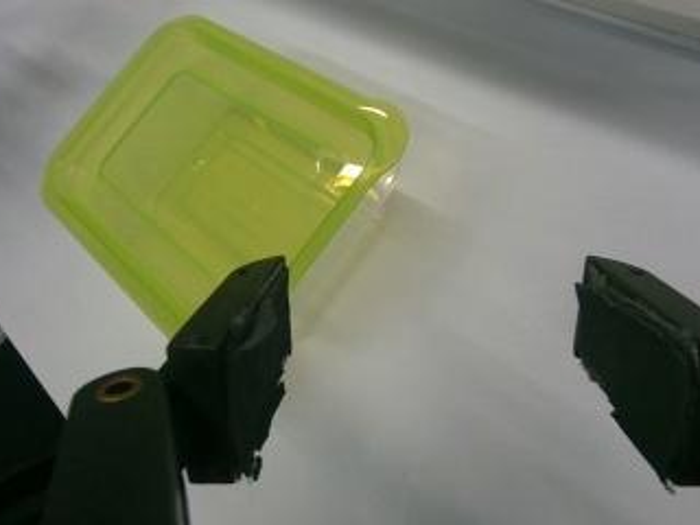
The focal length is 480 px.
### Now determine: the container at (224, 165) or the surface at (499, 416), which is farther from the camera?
container at (224, 165)

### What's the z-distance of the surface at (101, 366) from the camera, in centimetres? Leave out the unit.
24.6

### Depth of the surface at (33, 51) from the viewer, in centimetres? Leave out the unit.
36.0

